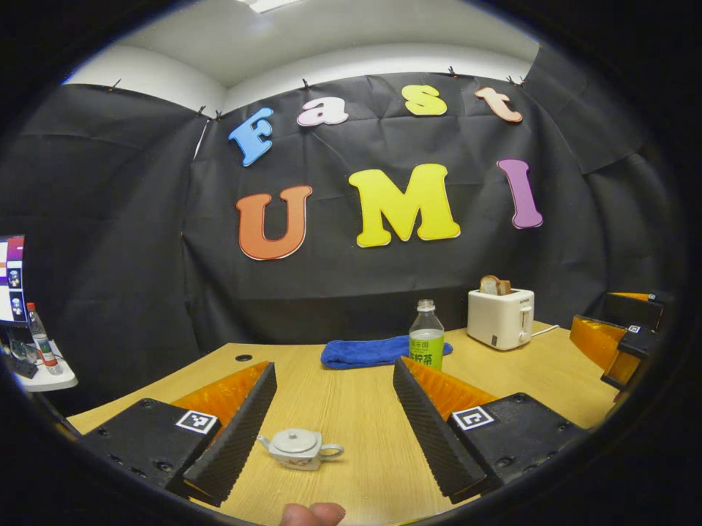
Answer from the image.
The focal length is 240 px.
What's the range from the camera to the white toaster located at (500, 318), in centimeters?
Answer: ~46.8 cm
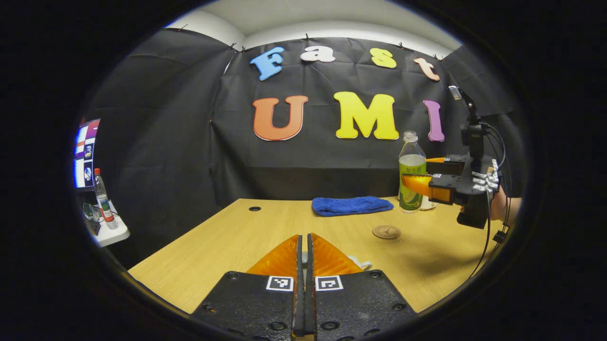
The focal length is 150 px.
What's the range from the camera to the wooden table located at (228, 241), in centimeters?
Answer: ~34.1 cm
